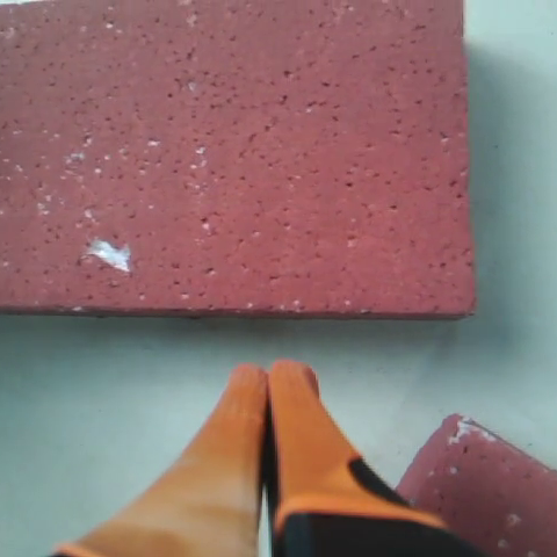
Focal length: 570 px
Input: For this frame, decide whether the end effector is aligned with the laid brick located at column 519, row 486 to within 4 centimetres.
(A) No
(B) Yes
Output: (A)
Input: How far does the camera sit from the laid brick located at column 519, row 486?
(A) 16.0 centimetres
(B) 8.7 centimetres
Output: (A)
